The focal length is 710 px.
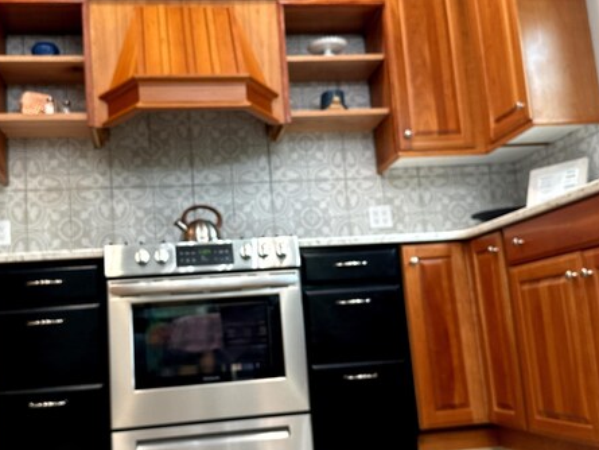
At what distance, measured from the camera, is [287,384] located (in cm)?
273

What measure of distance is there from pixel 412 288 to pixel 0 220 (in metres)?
1.88

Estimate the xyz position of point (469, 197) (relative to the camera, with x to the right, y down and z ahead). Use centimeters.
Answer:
(85, -14, 361)

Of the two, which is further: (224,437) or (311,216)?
(311,216)

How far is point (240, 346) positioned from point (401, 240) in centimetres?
80

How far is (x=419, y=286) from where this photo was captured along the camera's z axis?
2951 millimetres

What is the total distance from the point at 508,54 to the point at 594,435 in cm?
160

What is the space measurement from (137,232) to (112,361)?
2.68ft

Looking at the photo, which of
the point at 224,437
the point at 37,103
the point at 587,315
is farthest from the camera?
the point at 37,103

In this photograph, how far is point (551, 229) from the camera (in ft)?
7.85

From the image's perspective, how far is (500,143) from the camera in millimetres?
3191

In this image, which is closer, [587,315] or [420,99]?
[587,315]

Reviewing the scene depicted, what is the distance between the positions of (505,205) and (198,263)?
1696mm

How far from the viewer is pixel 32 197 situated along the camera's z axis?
3.25m

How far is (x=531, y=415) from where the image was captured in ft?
8.56

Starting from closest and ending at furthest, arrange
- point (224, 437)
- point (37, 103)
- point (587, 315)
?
point (587, 315), point (224, 437), point (37, 103)

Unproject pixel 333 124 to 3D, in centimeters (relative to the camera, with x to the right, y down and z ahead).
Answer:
(16, -48, 345)

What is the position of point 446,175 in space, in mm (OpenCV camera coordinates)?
(734, -246, 3604)

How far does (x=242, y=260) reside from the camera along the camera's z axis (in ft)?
9.16

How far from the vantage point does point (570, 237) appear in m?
2.28

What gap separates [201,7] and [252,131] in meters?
0.64

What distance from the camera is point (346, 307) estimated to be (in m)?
2.87

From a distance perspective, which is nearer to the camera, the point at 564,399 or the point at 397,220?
the point at 564,399
